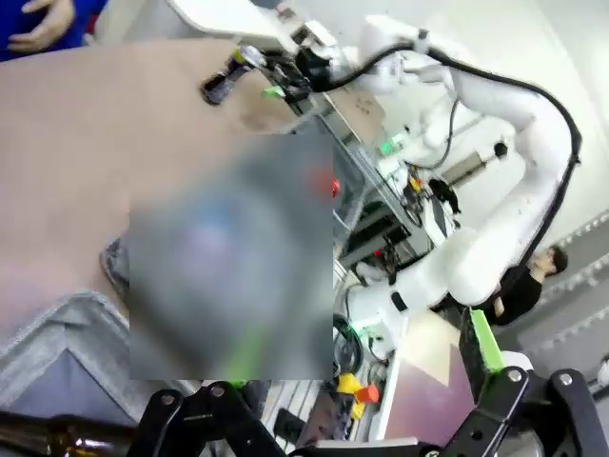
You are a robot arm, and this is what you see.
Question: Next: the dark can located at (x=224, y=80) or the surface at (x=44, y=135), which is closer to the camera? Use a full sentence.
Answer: Measured from the camera, the closer of the dark can located at (x=224, y=80) and the surface at (x=44, y=135) is the surface at (x=44, y=135).

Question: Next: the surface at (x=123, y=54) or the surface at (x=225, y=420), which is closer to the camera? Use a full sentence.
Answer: Measured from the camera, the closer of the surface at (x=123, y=54) and the surface at (x=225, y=420) is the surface at (x=225, y=420).

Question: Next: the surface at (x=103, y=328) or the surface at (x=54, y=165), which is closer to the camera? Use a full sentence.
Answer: Measured from the camera, the closer of the surface at (x=103, y=328) and the surface at (x=54, y=165) is the surface at (x=103, y=328).

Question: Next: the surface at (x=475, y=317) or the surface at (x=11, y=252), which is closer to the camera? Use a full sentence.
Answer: Measured from the camera, the closer of the surface at (x=475, y=317) and the surface at (x=11, y=252) is the surface at (x=475, y=317).

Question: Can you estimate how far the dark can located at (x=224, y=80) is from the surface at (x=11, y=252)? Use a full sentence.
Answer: distance from the surface at (x=11, y=252) to the dark can located at (x=224, y=80) is roughly 48.3 cm

